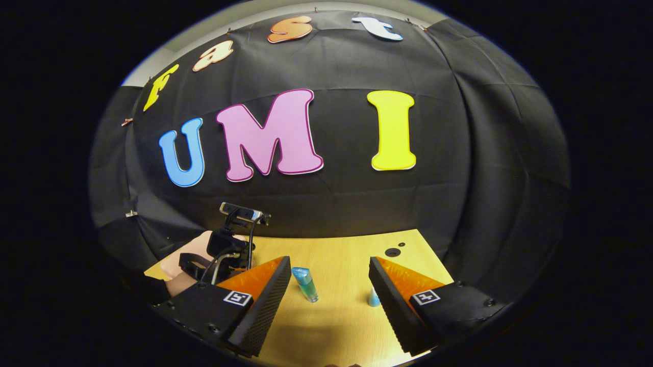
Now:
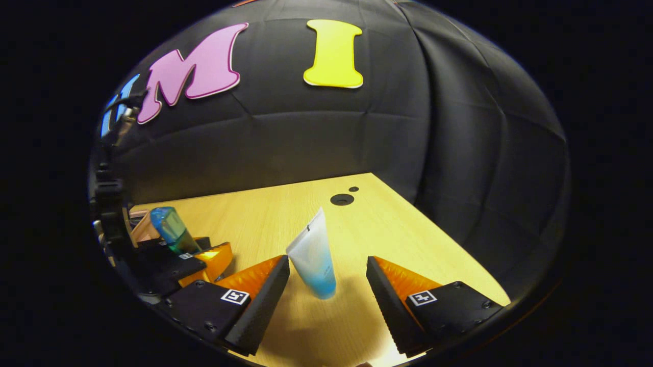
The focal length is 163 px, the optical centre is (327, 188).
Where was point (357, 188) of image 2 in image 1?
[404, 244]
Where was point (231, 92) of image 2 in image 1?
[316, 173]
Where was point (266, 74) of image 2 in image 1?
[343, 160]
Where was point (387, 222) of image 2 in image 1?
[419, 272]
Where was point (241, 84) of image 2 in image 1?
[324, 167]
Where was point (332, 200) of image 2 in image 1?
[386, 252]
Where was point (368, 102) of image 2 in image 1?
[419, 177]
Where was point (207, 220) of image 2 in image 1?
[294, 261]
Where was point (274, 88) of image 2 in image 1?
[350, 172]
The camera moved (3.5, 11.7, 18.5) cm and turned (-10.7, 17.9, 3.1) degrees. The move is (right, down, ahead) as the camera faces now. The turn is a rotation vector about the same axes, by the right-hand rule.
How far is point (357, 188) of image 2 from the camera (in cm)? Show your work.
In image 1: (404, 244)
Lens distortion: too large to triangulate
Depth by eye ≈ 43.4 cm
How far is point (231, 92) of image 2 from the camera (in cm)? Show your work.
In image 1: (316, 173)
Lens distortion: too large to triangulate
Depth by eye ≈ 27.0 cm
